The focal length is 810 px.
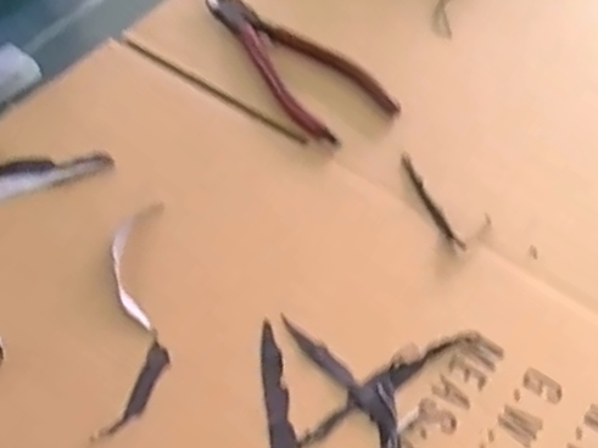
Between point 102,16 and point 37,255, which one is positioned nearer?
point 37,255

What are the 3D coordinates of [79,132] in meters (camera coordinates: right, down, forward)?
(-0.124, -0.052, 0.486)

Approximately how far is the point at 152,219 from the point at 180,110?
8.0cm

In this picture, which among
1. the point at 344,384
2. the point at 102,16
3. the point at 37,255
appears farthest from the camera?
the point at 102,16

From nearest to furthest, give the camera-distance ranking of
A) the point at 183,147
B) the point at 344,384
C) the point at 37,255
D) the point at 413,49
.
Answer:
the point at 344,384 → the point at 37,255 → the point at 183,147 → the point at 413,49

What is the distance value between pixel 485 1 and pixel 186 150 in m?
0.234

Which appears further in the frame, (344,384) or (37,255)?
(37,255)

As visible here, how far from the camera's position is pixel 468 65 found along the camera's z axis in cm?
51.8

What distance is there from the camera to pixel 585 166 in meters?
0.470

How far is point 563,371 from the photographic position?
1.286 ft

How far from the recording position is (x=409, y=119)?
491 millimetres

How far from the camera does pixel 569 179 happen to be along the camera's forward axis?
0.463 metres

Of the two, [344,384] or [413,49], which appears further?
[413,49]

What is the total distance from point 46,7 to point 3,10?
0.028 m

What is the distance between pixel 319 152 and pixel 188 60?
0.109 metres

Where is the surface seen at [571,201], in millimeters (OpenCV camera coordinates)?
(156, -13, 454)

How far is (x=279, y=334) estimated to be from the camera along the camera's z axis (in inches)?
16.10

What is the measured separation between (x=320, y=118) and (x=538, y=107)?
0.135 m

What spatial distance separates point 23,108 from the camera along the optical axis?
50.3 centimetres

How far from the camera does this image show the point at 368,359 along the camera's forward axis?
39.8 centimetres

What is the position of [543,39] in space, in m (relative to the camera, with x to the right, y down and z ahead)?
(0.162, -0.122, 0.531)

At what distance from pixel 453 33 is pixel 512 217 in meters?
0.153

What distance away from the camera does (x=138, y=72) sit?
1.690 feet
